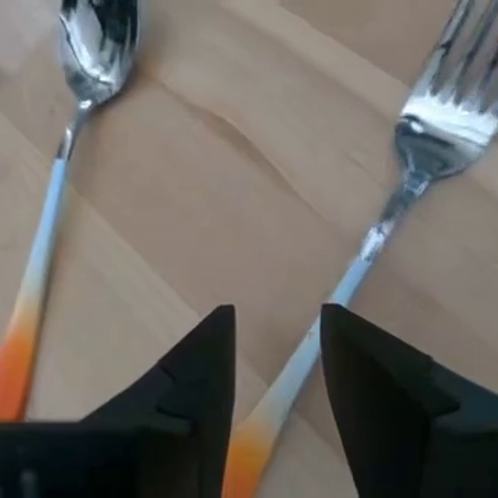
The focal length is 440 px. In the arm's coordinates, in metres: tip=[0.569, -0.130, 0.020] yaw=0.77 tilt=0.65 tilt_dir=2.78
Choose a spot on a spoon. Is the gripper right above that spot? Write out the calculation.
Spoon: pixel (64, 166)
Going straight down, the gripper lands at: (291, 326)
Offset right in the picture ≈ -0.074 m
Offset up in the picture ≈ 0.052 m
Picture right, in the arm's axes = (cos(yaw), sin(yaw)) = (cos(0.77), sin(0.77)) = (0.718, 0.696)
Picture up, in the arm's axes = (-sin(yaw), cos(yaw)) = (-0.696, 0.718)
Move = offset right * picture right + offset up * picture up = -0.074 * (0.718, 0.696) + 0.052 * (-0.696, 0.718) = (-0.089, -0.014) m
New position = tip + move = (0.569, -0.130) + (-0.089, -0.014) = (0.480, -0.144) m
Length of the move = sqrt((-0.089)^2 + (-0.014)^2) = 0.090 m
Lined up (within 0.02 m)? 0.090 >= 0.02, so no
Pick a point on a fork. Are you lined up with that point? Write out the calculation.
Fork: pixel (436, 154)
Going straight down, the gripper lands at: (291, 326)
Offset right in the picture ≈ 0.039 m
Offset up in the picture ≈ 0.043 m
Picture right, in the arm's axes = (cos(yaw), sin(yaw)) = (cos(0.77), sin(0.77)) = (0.718, 0.696)
Picture up, in the arm's axes = (-sin(yaw), cos(yaw)) = (-0.696, 0.718)
Move = offset right * picture right + offset up * picture up = 0.039 * (0.718, 0.696) + 0.043 * (-0.696, 0.718) = (-0.002, 0.058) m
New position = tip + move = (0.569, -0.130) + (-0.002, 0.058) = (0.567, -0.072) m
Length of the move = sqrt((-0.002)^2 + 0.058^2) = 0.058 m
Lined up (within 0.02 m)? 0.058 >= 0.02, so no
